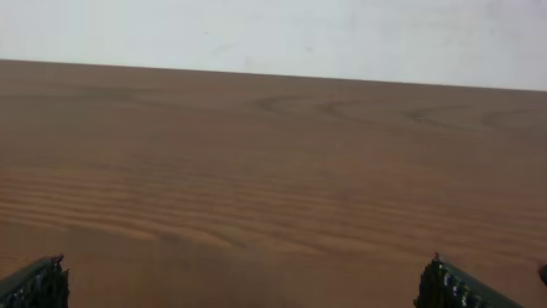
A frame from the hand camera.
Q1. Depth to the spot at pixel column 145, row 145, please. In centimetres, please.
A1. roughly 43.7 centimetres

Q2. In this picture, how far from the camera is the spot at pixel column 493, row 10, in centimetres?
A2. roughly 55.3 centimetres

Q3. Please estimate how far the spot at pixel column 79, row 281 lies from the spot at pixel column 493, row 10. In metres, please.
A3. roughly 0.588 metres

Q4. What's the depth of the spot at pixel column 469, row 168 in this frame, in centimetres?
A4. roughly 43.2 centimetres

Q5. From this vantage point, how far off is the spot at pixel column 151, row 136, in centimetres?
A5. roughly 45.2 centimetres

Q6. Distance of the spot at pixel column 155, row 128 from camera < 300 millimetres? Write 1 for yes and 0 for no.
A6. 0

